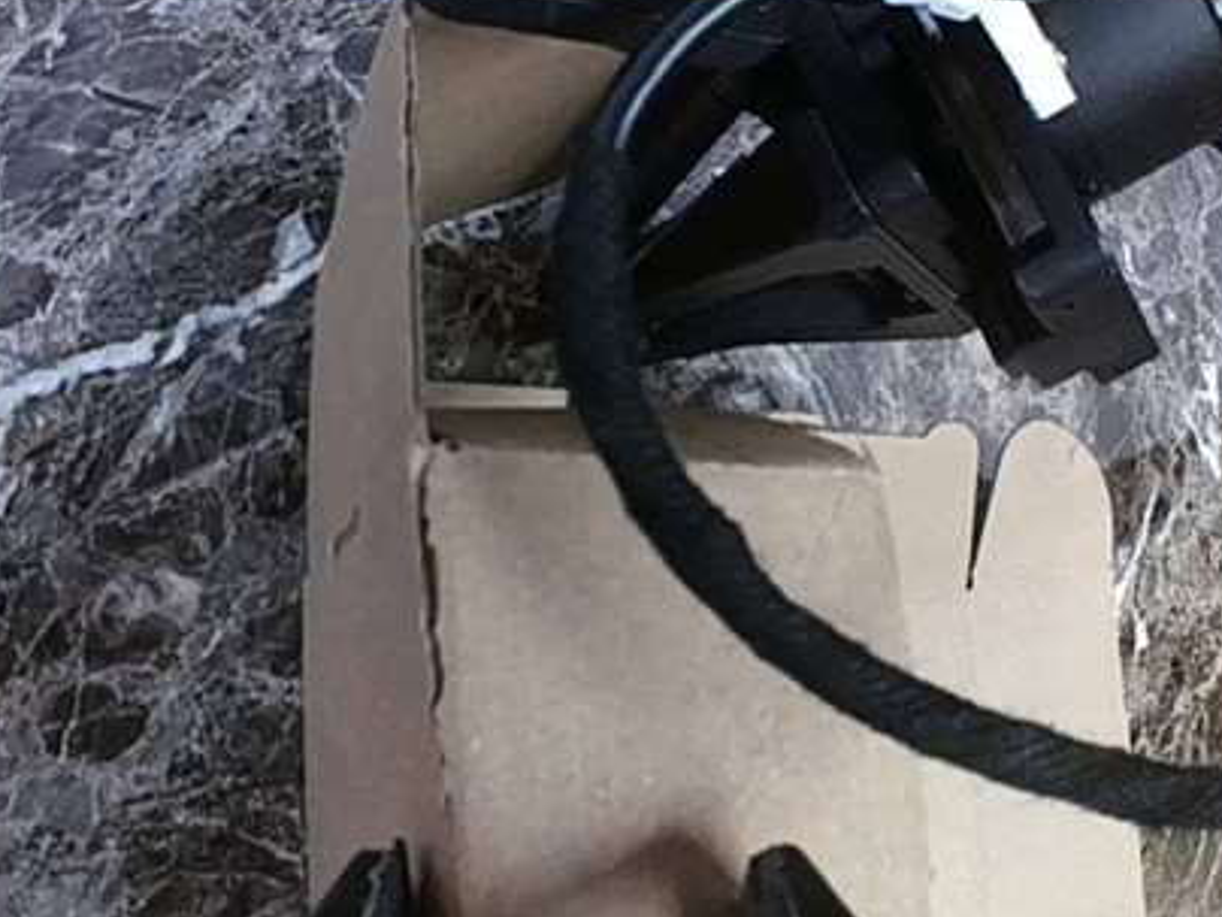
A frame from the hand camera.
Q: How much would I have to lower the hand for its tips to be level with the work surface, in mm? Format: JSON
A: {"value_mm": 99}
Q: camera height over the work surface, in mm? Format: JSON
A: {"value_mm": 196}
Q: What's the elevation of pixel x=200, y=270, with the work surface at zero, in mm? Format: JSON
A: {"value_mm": 0}
